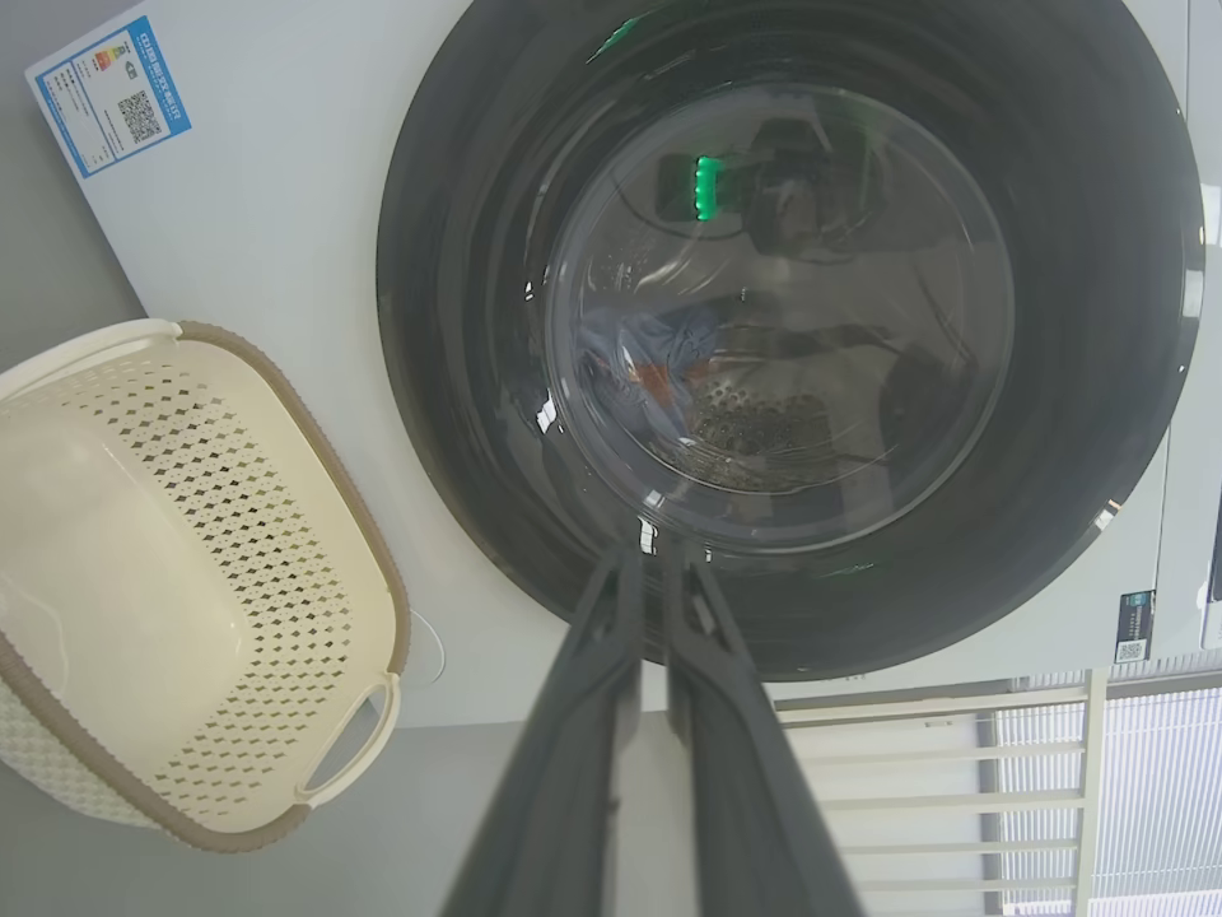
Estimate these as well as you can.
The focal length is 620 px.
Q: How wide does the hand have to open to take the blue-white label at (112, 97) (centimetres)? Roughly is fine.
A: 7 cm
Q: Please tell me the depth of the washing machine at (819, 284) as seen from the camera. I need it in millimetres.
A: 393 mm
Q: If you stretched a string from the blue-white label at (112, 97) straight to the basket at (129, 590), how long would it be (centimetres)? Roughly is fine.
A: 34 cm
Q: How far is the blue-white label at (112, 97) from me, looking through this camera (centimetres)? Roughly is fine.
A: 39 cm
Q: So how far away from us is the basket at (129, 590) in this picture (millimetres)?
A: 435 mm
